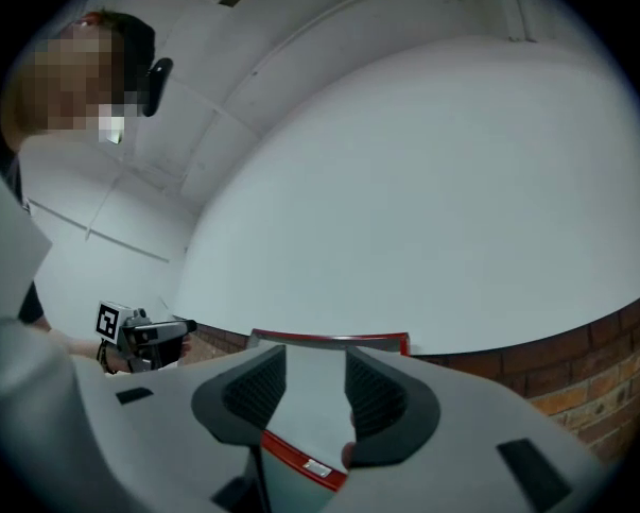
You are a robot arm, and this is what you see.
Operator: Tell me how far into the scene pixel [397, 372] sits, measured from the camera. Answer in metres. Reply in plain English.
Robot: The camera sees pixel [397, 372] at a depth of 0.063 metres.
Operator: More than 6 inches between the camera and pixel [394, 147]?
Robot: Yes
